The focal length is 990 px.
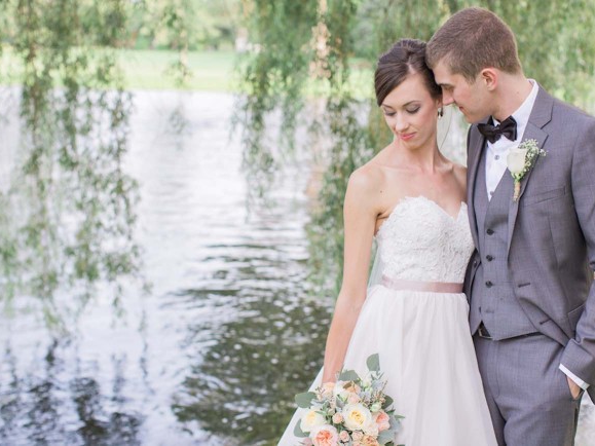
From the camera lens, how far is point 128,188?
5396 mm

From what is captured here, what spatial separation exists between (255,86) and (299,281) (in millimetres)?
3581

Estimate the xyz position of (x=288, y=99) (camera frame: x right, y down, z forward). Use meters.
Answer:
(-0.05, -0.71, 5.64)

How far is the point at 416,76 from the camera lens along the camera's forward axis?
262 cm

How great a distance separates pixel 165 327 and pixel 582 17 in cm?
383

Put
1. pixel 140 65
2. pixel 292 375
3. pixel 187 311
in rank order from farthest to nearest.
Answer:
pixel 187 311 → pixel 292 375 → pixel 140 65

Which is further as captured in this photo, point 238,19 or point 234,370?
point 234,370

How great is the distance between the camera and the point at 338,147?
5.32 meters

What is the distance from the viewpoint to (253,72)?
5.57 metres

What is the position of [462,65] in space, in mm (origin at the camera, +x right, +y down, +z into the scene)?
(405, -386, 2417)

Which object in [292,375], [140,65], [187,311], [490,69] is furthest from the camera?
[187,311]

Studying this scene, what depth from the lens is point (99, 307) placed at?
785cm

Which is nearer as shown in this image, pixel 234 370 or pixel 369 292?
pixel 369 292

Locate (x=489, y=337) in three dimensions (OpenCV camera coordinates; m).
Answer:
(0.50, 0.30, 2.58)

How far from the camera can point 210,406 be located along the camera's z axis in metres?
6.08

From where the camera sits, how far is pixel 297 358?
696 cm

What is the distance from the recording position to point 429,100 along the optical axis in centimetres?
265

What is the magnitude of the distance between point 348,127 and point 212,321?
2.92 metres

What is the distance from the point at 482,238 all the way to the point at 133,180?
3.16 metres

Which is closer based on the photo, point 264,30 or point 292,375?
point 264,30

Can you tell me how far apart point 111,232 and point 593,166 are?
372 cm

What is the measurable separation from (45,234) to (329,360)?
3341 mm

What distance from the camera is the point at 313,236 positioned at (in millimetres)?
5782
